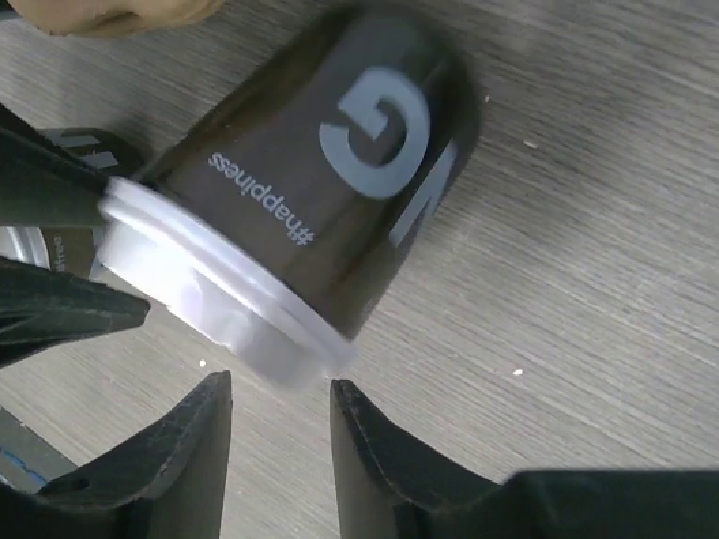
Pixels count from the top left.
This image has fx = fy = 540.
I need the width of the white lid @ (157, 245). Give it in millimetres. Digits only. 22
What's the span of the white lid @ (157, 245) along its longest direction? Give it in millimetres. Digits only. 78
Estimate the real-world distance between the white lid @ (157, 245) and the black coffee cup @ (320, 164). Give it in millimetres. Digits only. 45
